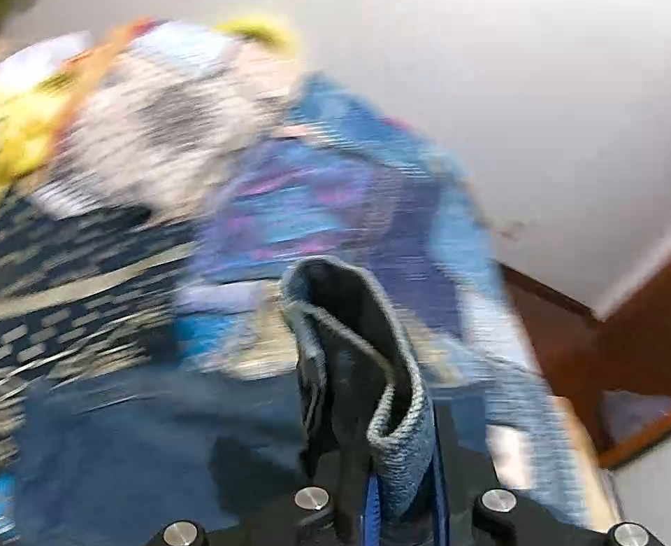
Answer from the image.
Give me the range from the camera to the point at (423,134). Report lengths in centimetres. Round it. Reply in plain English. In this image, the depth of the point at (423,134) is roughly 152cm.
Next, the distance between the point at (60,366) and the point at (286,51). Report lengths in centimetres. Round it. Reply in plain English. The segment joining the point at (60,366) and the point at (286,51) has a length of 130cm.
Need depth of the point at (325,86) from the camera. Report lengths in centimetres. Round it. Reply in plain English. From where the picture was taken, the point at (325,86) is about 69cm away.
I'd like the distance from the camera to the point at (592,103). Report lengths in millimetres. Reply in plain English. Relative to the camera, the point at (592,103) sits at a depth of 1375mm.
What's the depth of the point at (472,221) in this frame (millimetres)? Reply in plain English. The estimated depth of the point at (472,221) from the camera is 799mm.
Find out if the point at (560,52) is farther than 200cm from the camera no
